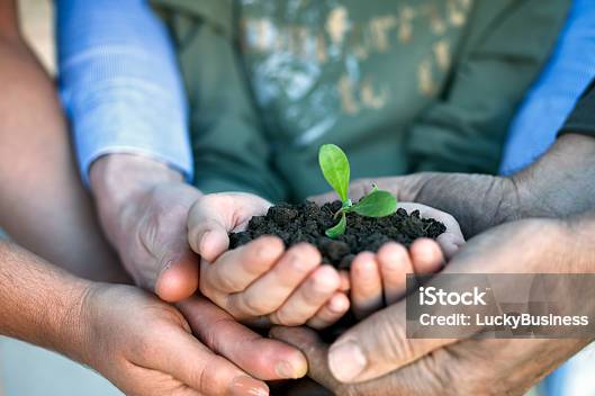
- Estimate how far from the lens the clump of soil is.
A: 109.3 cm B: 56.2 cm
- B
- distance camera the point at <47, 114>
A: 37.0 cm B: 75.8 cm
- B
- Which is farther from the spot the photo was taken from, the point at <530, 36> or the point at <269, 278>?
A: the point at <269, 278> B: the point at <530, 36>
- B
